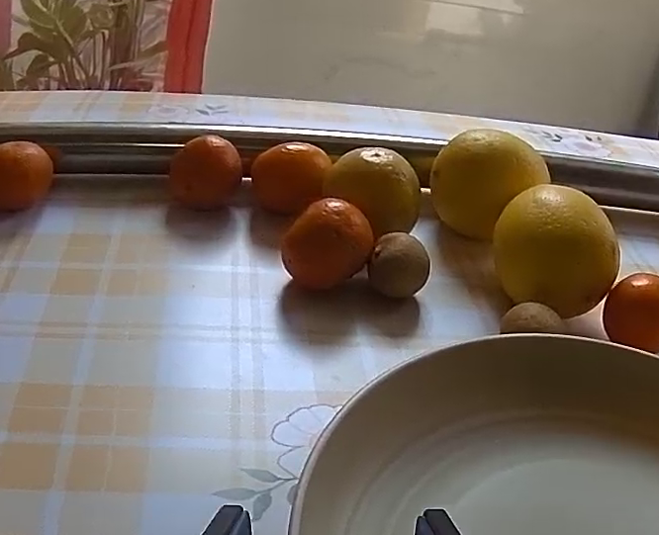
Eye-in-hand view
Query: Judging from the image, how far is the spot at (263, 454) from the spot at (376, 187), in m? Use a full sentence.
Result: As the crow flies, the spot at (263, 454) to the spot at (376, 187) is 0.145m.
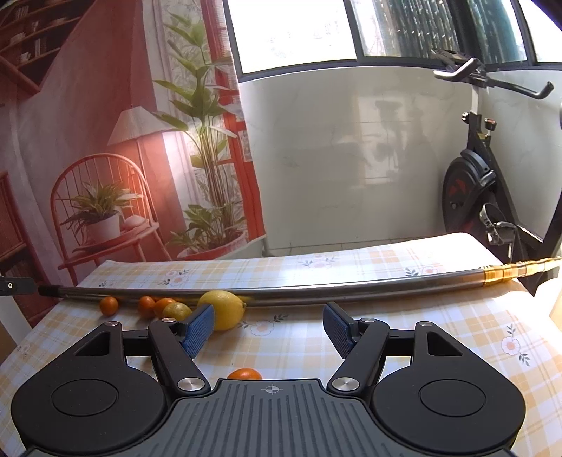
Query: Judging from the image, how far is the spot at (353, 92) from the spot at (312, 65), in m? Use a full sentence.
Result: As the crow flies, the spot at (353, 92) to the spot at (312, 65) is 0.272m.
